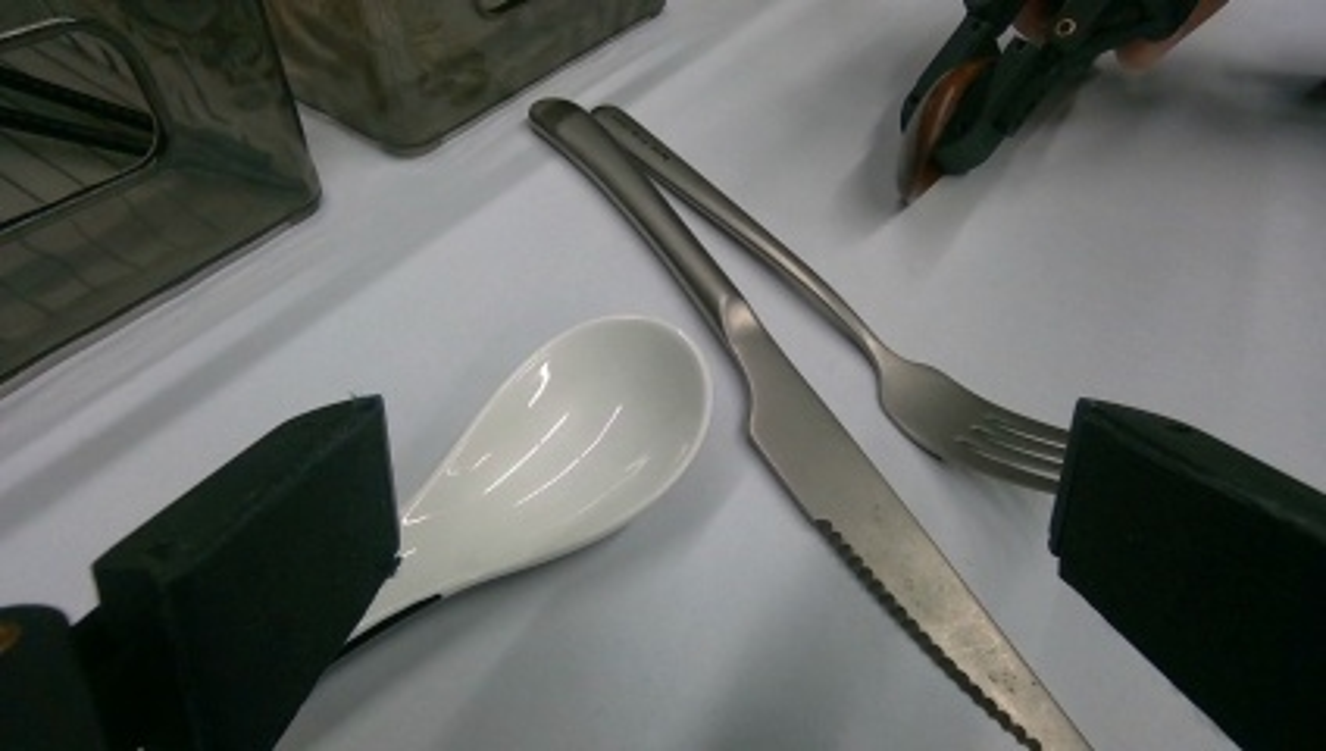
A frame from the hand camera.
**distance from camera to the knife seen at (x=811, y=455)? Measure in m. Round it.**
0.15 metres

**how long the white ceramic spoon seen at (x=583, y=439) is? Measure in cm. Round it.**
7 centimetres

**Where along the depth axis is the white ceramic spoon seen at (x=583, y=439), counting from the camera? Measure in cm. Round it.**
14 centimetres

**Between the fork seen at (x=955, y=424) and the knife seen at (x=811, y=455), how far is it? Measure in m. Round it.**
0.04 metres

